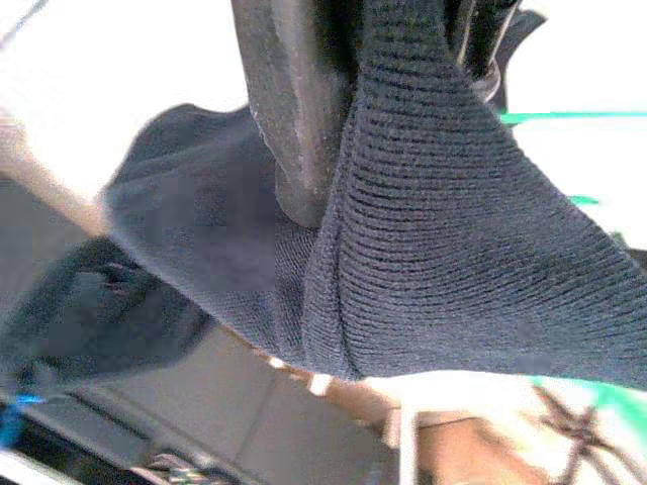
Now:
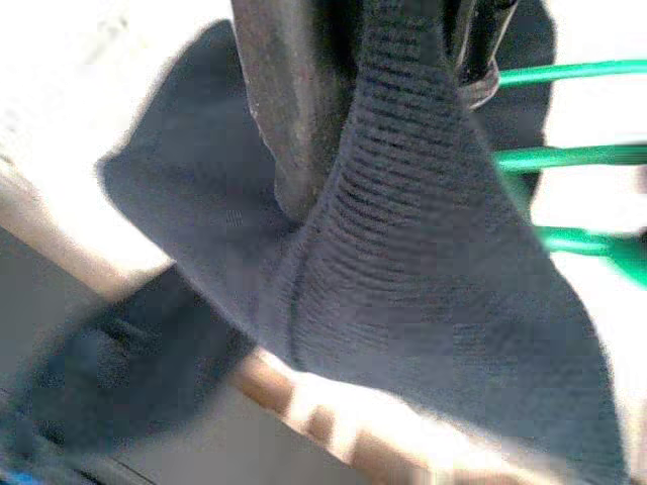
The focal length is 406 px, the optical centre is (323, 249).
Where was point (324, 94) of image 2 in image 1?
moved
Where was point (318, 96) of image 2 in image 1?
moved
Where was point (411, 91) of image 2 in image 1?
on the gripper
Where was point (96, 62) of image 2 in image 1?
out of view
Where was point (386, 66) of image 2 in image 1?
on the gripper
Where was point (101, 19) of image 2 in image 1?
out of view
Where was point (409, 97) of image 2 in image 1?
on the gripper
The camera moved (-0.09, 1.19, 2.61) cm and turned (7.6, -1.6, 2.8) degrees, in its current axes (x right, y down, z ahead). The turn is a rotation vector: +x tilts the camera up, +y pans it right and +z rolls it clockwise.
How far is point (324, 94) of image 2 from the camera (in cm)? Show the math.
In image 1: it moved, so can't triangulate
Depth by eye ~ 5.7 cm
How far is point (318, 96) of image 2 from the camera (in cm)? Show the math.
In image 1: it moved, so can't triangulate
Depth by eye ~ 5.7 cm
